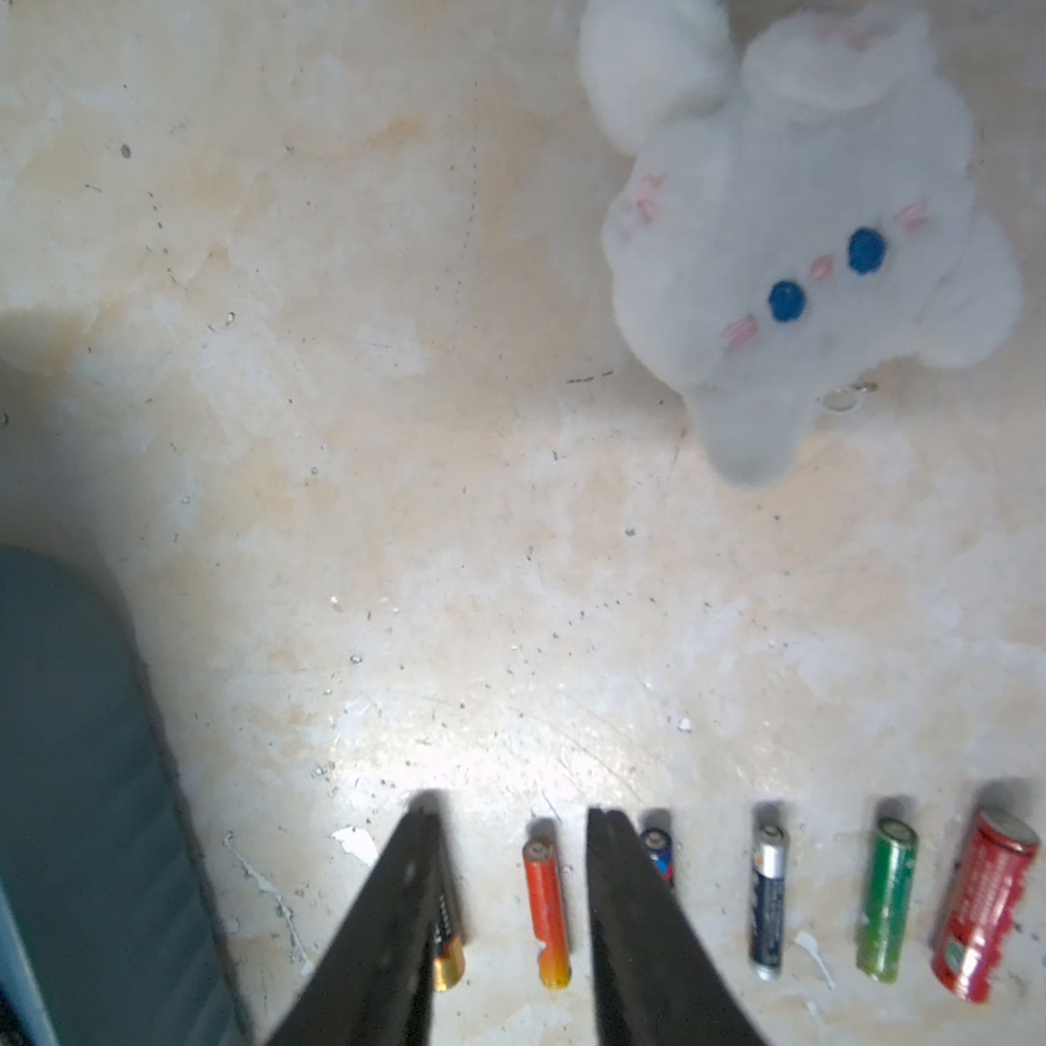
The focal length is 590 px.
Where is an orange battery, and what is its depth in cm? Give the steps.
Position in the image: (544, 906)
Edges: (538, 836), (556, 989)
Size in the image = sqrt((556 - 538)^2 + (989 - 836)^2) = 154 px
Real size ≈ 4.5 cm
Distance from the camera = focal length * real size / size in the image = 590 * 4.5 / 154 = 17.2 cm
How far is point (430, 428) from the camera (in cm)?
16.7
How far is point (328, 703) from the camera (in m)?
0.19
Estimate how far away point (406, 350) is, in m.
0.16
